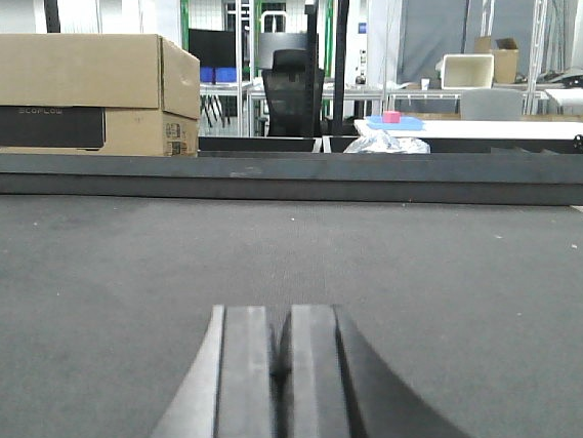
From this vantage point, how far off is the surface at (x=574, y=386)? I need it in millimetres. Reply in plain English.
Close to 407 mm.
In terms of distance from the camera, does the surface at (x=32, y=312) exceed the surface at (x=41, y=365)? True or false?
true
I'm trying to tell which is farther from the camera, the surface at (x=481, y=380) or the surface at (x=370, y=174). Reply in plain English.
The surface at (x=370, y=174) is further.
The surface at (x=180, y=143) is how far from the camera? I need it in millimetres. Reply in plain English.
1037 mm, roughly.
How far is the surface at (x=32, y=312) located from the surface at (x=180, y=143)? I need it in millimetres. Reply in plain English.
Around 588 mm, point to point.
what's the real distance the surface at (x=565, y=351) to the surface at (x=481, y=380)
I need it in millimetres. Reply in plain English.
My estimate is 98 mm.
Tell me how far into the scene the surface at (x=565, y=351) sits, measured from the camera. I need it in millimetres. Reply in plain English.
Its depth is about 454 mm.
